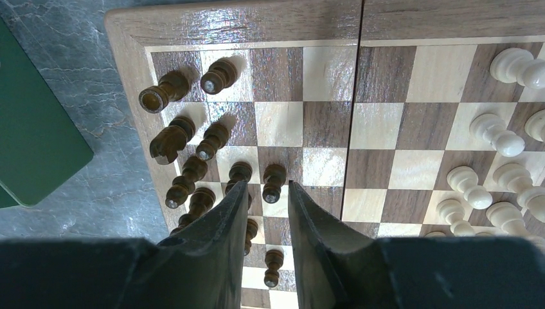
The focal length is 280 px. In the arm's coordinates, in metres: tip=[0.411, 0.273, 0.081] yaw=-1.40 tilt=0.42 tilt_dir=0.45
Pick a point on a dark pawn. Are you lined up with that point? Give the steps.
Dark pawn: pixel (273, 182)
Where the gripper would land: (275, 153)
Offset right in the image ≈ 0.000 m
Offset up in the image ≈ -0.013 m
Image right, in the arm's axes = (cos(yaw), sin(yaw)) = (cos(-1.40), sin(-1.40)) = (0.170, -0.985)
Image up, in the arm's axes = (-sin(yaw), cos(yaw)) = (0.985, 0.170)
Move = offset right × image right + offset up × image up = 0.000 × (0.170, -0.985) + (-0.013) × (0.985, 0.170) = (-0.013, -0.002) m
New position = tip + move = (0.411, 0.273) + (-0.013, -0.002) = (0.398, 0.271) m
Distance to move = √((-0.013)² + (-0.002)²) = 0.013 m
Lined up (within 0.02 m)? 0.013 < 0.02, so yes
